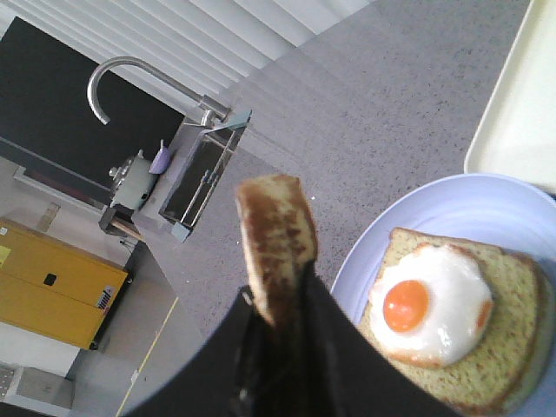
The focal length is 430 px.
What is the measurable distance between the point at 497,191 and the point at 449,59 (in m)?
0.210

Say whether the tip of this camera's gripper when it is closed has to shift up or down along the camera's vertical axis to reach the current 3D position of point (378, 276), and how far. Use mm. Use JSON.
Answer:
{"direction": "down", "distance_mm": 32}

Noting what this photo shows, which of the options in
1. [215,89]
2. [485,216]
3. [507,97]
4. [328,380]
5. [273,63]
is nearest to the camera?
[328,380]

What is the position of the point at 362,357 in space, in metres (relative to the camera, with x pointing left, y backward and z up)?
(-0.015, -0.076, -0.028)

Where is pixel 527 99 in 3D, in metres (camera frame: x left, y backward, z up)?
(-0.199, -0.340, 0.078)

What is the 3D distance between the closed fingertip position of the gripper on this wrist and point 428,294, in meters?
0.203

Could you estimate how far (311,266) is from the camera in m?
0.107

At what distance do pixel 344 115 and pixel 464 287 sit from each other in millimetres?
362

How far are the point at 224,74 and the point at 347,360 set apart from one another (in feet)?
4.711

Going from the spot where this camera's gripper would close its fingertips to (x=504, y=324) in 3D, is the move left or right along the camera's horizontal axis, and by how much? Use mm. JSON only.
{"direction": "right", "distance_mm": 127}

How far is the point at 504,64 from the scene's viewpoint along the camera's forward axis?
0.376 m

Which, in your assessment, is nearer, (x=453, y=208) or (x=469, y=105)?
(x=453, y=208)

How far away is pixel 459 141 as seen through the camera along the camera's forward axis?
375 mm

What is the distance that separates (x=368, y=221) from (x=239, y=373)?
0.370m

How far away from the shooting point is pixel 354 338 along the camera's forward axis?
8.3 centimetres

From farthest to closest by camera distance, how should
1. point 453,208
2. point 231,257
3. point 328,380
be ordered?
point 231,257 → point 453,208 → point 328,380

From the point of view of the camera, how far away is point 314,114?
2.248ft

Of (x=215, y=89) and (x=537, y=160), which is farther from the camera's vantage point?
(x=215, y=89)

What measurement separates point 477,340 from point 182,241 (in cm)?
88.7

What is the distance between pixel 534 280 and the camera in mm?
246

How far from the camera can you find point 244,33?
3.501 ft

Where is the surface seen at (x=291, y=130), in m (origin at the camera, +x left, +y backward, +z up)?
(-0.028, -0.741, 0.117)

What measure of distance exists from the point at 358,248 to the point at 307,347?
0.978 feet

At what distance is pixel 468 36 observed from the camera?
1.441 feet

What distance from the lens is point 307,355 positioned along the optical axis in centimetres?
9.5

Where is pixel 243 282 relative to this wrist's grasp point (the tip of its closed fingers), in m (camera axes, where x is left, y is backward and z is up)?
(0.050, -0.527, -0.095)

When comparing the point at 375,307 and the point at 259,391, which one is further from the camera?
the point at 375,307
